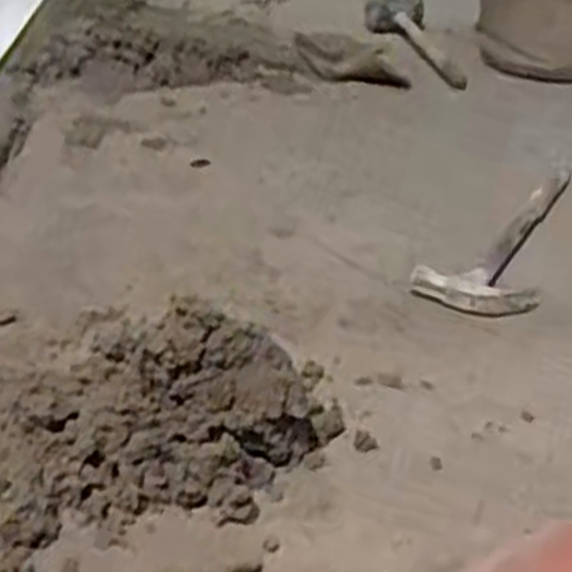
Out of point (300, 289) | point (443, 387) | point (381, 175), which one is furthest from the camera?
point (381, 175)

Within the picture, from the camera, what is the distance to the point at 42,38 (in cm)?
149.6

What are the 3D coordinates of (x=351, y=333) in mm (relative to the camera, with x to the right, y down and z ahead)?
(61, 44, 920)

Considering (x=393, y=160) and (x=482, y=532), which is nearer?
(x=482, y=532)

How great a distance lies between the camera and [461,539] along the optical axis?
0.70 m

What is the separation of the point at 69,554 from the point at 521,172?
0.76 metres

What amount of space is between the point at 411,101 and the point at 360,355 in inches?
24.88

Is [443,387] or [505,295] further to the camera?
[505,295]

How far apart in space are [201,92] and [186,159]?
0.21 m

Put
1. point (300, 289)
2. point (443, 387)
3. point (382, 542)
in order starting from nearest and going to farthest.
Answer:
point (382, 542), point (443, 387), point (300, 289)

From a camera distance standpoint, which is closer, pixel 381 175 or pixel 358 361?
pixel 358 361

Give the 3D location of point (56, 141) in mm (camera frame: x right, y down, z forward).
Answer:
(-283, -178, 1265)

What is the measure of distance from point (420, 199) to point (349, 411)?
432mm

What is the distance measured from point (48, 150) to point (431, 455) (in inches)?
27.34

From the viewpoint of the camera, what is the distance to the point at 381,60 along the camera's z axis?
143.3 centimetres

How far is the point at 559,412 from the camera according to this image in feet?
2.69

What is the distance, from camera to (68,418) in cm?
72.2

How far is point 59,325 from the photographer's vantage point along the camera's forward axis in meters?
0.92

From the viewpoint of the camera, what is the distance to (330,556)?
665mm

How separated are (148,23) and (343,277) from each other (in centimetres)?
72.9

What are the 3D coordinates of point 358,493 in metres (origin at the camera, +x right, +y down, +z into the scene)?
(0.054, 0.156, 0.730)

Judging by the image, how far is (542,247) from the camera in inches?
40.68

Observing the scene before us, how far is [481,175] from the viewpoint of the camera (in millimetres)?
1220
